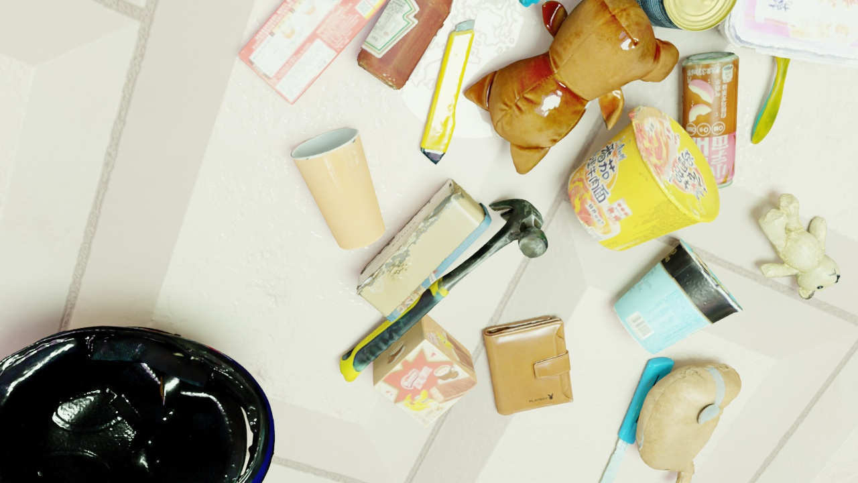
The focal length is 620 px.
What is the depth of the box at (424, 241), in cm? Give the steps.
Edge pixels: (473, 199), (371, 305)
True span across the line of sight ≈ 17.1 cm
Span in pixels = √((473 - 371)² + (305 - 199)²) = 147 px
Depth = focal length · true span / span in pixels = 620 · 17.1 / 147 = 72.1 cm
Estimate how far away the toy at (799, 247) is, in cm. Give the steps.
Edge pixels: (798, 201), (798, 293)
True span across the line of sight ≈ 11.5 cm
Span in pixels = 293 - 201 = 92 px
Depth = focal length · true span / span in pixels = 620 · 11.5 / 92 = 77.5 cm
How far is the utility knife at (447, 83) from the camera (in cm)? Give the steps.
Edge pixels: (466, 20), (432, 162)
True span across the line of sight ≈ 16.3 cm
Span in pixels = √((466 - 432)² + (162 - 20)²) = 146 px
Depth = focal length · true span / span in pixels = 620 · 16.3 / 146 = 69.2 cm
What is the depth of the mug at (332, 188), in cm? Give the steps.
Edge pixels: (321, 134), (359, 248)
True span across the line of sight ≈ 13.6 cm
Span in pixels = √((359 - 321)² + (248 - 134)²) = 120 px
Depth = focal length · true span / span in pixels = 620 · 13.6 / 120 = 70.3 cm
